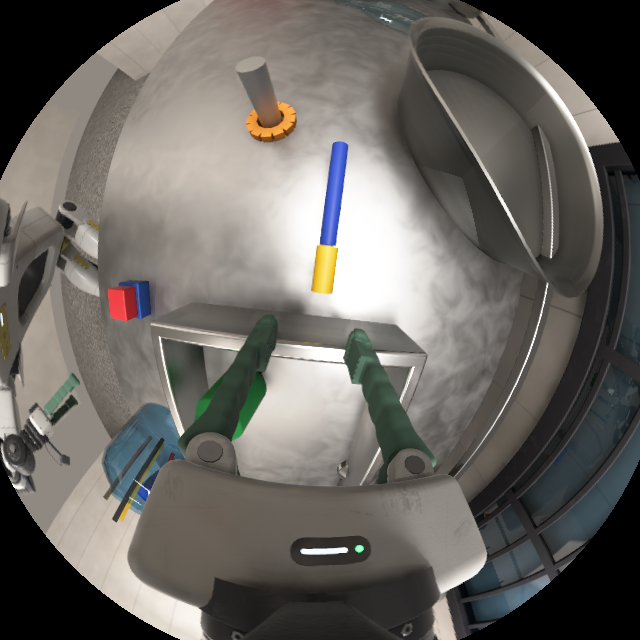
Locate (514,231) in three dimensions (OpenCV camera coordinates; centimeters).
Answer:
(18.9, -8.6, 12.9)

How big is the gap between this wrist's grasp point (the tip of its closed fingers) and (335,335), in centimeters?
5.5

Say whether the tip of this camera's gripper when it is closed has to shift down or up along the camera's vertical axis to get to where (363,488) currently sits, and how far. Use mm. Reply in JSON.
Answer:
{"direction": "down", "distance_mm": 32}

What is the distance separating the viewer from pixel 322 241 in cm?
22.7

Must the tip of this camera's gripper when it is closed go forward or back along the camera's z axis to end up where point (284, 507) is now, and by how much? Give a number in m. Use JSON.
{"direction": "back", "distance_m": 0.139}

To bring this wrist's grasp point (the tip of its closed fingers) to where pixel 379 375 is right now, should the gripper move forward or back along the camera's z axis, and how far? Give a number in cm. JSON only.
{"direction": "back", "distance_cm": 5.1}

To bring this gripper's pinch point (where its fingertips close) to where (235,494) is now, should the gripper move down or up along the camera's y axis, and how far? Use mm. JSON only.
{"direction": "down", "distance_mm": 27}

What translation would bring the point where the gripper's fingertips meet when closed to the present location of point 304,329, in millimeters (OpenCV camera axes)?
(-10, -7, 56)

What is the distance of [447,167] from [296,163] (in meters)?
0.191

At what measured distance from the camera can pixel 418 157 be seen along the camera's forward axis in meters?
0.206

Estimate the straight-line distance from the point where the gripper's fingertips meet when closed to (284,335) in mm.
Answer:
43

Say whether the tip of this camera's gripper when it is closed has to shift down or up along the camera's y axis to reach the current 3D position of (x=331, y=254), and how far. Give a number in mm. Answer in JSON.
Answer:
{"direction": "up", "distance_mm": 90}

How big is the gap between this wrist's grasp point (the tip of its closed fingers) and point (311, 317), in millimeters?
106

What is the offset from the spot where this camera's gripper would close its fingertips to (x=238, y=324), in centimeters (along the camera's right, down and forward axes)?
(-8.3, -1.2, 4.4)

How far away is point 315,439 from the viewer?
36.5 centimetres

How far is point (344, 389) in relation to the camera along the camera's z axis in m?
0.329

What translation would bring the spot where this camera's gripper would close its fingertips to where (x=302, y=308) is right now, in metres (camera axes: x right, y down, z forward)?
(-0.017, -0.033, 0.112)

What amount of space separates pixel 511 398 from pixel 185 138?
32.02 inches

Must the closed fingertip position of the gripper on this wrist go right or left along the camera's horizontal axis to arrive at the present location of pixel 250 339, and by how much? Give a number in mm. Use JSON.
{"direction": "left", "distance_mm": 40}

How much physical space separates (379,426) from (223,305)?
0.867 feet
